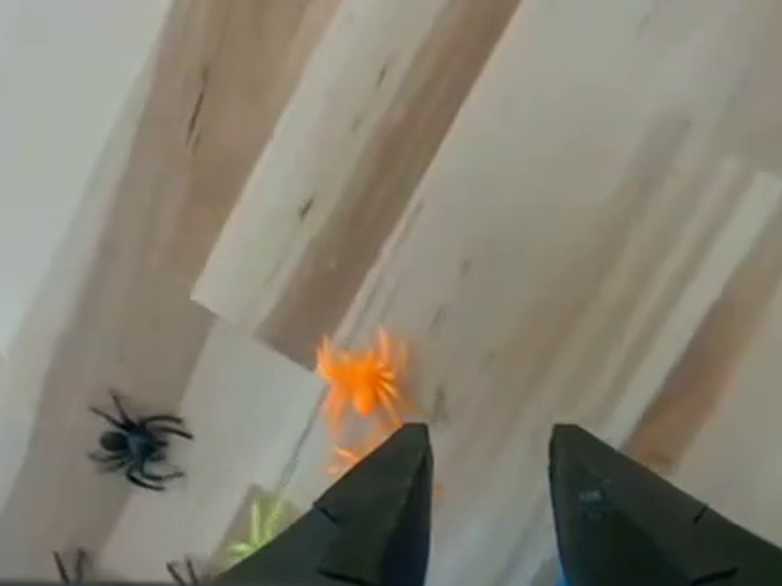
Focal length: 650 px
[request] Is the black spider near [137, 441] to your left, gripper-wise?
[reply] Yes
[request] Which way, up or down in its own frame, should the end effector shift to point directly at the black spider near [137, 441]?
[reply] down
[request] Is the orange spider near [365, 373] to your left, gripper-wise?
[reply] Yes
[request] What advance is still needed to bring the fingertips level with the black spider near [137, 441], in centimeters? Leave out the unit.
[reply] 8.1
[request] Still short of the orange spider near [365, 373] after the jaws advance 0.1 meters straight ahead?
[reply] No
